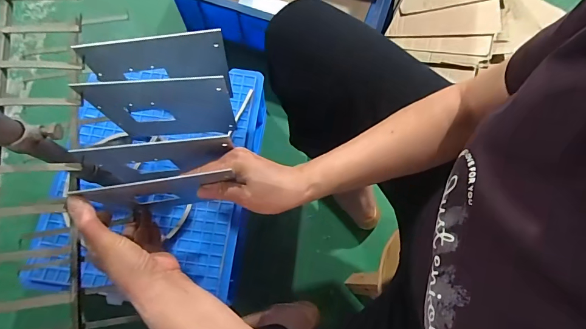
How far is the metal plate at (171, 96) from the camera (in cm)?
44.4
